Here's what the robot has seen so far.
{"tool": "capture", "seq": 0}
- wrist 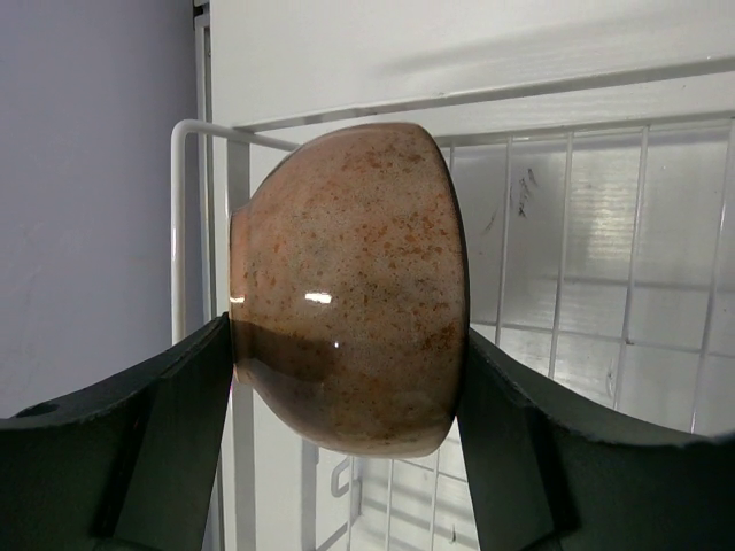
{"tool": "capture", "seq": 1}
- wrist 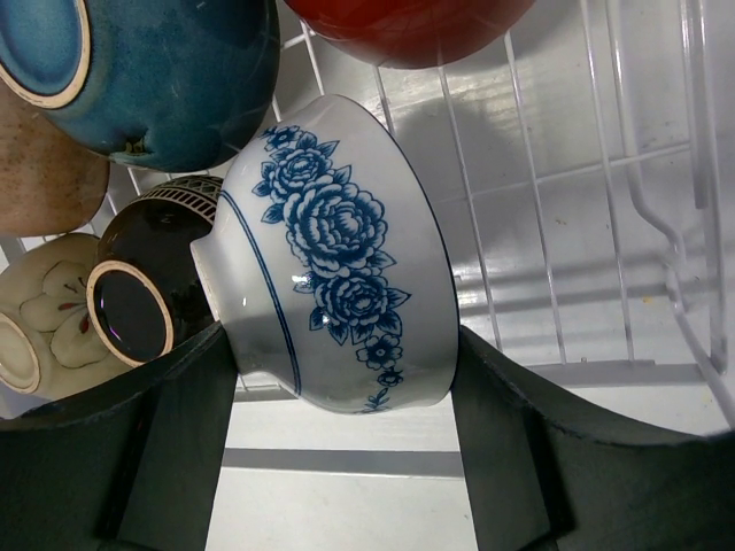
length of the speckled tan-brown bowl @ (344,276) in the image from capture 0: 10 cm
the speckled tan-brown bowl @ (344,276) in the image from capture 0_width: 7 cm
